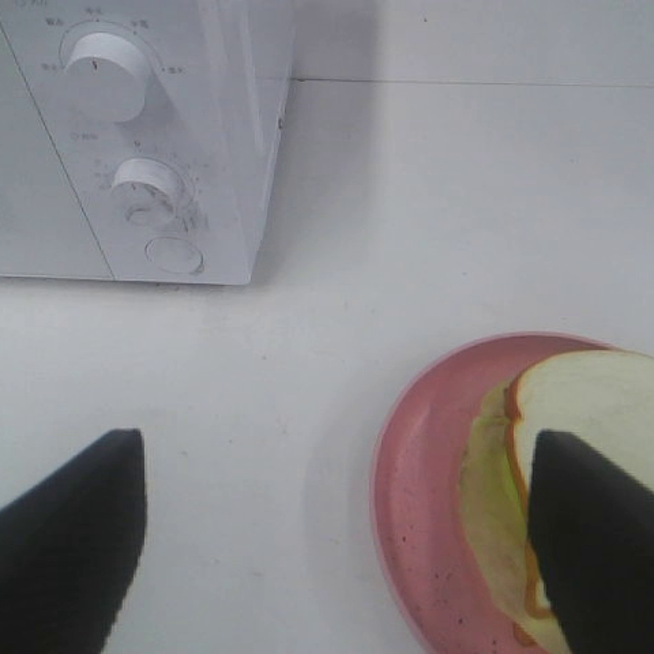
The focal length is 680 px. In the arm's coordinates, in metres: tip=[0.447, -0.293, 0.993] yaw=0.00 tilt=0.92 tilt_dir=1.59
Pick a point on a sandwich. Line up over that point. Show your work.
Sandwich: at (623, 402)
Spot straight below the gripper: (337, 641)
Gap right in the image ≈ 0.150 m
Gap up in the image ≈ 0.107 m
Image right, in the arm's axes = (cos(yaw), sin(yaw)) = (cos(0.00), sin(0.00)) = (1.000, 0.000)
Image up, in the arm's axes = (-sin(yaw), cos(yaw)) = (0.000, 1.000)
Move = gap right · image right + gap up · image up = 0.150 · (1.000, 0.000) + 0.107 · (0.000, 1.000) = (0.150, 0.107) m
New position = tip + move = (0.447, -0.293) + (0.150, 0.107) = (0.597, -0.186) m
Distance to move = √(0.150² + 0.107²) = 0.184 m
Lined up to begin with (within 0.02 m)? 0.184 ≥ 0.02, so no
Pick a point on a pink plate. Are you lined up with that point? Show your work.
Pink plate: at (429, 568)
Spot straight below the gripper: (337, 641)
Gap right in the image ≈ 0.048 m
Gap up in the image ≈ 0.034 m
Image right, in the arm's axes = (cos(yaw), sin(yaw)) = (cos(0.00), sin(0.00)) = (1.000, 0.000)
Image up, in the arm's axes = (-sin(yaw), cos(yaw)) = (0.000, 1.000)
Move = gap right · image right + gap up · image up = 0.048 · (1.000, 0.000) + 0.034 · (0.000, 1.000) = (0.048, 0.034) m
New position = tip + move = (0.447, -0.293) + (0.048, 0.034) = (0.495, -0.259) m
Distance to move = √(0.048² + 0.034²) = 0.059 m
Lined up (within 0.02 m)? 0.059 ≥ 0.02, so no
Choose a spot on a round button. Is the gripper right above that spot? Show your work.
Round button: at (109, 71)
Spot straight below the gripper: (337, 641)
Gap right in the image ≈ -0.102 m
Gap up in the image ≈ 0.211 m
Image right, in the arm's axes = (cos(yaw), sin(yaw)) = (cos(0.00), sin(0.00)) = (1.000, 0.000)
Image up, in the arm's axes = (-sin(yaw), cos(yaw)) = (0.000, 1.000)
Move = gap right · image right + gap up · image up = -0.102 · (1.000, 0.000) + 0.211 · (0.000, 1.000) = (-0.102, 0.211) m
New position = tip + move = (0.447, -0.293) + (-0.102, 0.211) = (0.345, -0.082) m
Distance to move = √((-0.102)² + 0.211²) = 0.234 m
Lined up (within 0.02 m)? 0.234 ≥ 0.02, so no
